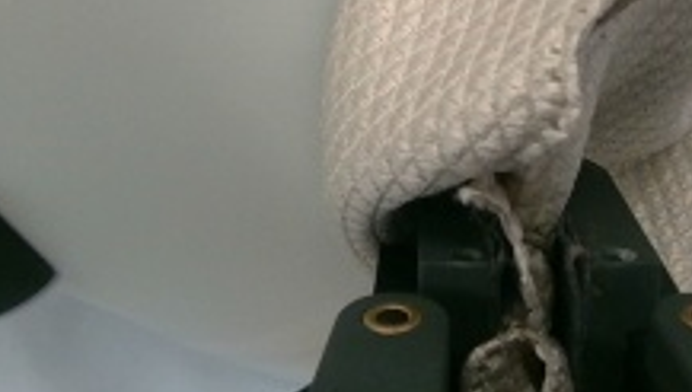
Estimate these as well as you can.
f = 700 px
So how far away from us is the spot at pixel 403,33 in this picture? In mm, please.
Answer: About 85 millimeters
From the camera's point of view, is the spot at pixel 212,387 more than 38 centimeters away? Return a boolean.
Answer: False
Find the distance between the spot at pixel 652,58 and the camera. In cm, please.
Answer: About 8.4 centimeters
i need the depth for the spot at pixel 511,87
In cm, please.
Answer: About 7.3 centimeters
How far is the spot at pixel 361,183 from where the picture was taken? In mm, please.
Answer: About 88 millimeters
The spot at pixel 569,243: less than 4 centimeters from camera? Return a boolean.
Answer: False
